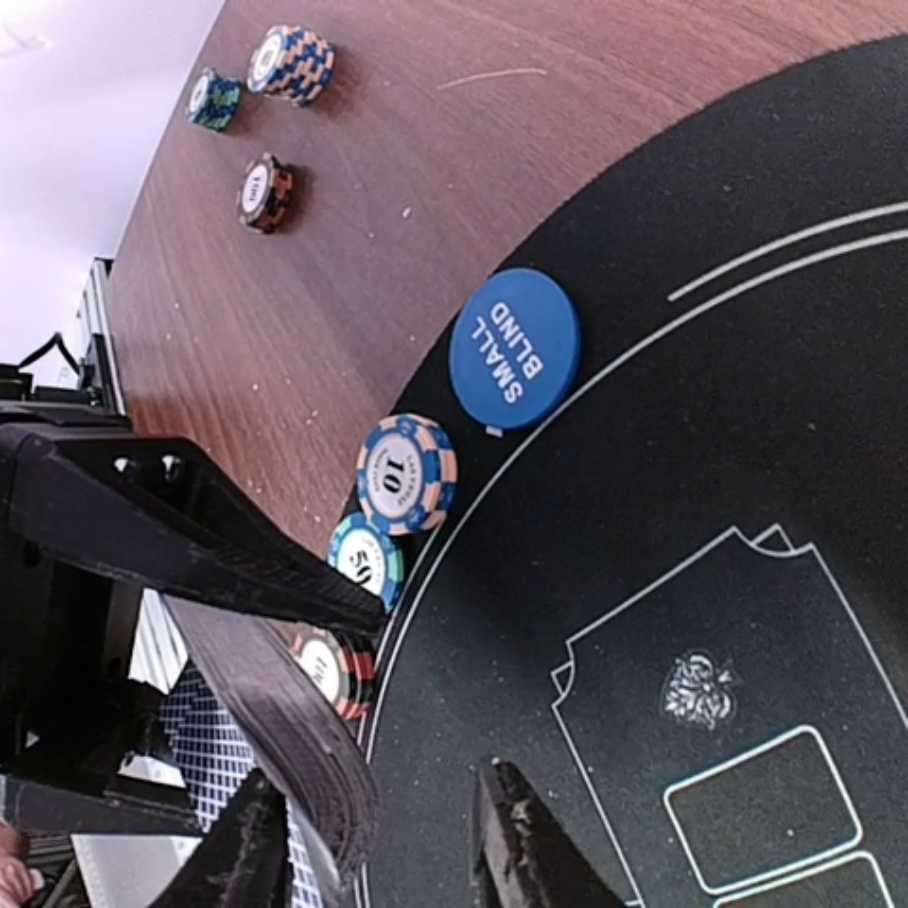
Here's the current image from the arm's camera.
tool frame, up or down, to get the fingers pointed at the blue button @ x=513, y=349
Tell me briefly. You'd move up.
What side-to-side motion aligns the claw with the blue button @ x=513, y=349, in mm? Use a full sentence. The TCP must translate sideways to align with the blue button @ x=513, y=349, by 39mm to the right.
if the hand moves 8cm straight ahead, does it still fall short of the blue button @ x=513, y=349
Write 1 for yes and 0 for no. 1
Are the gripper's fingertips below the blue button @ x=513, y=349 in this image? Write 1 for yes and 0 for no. 1.
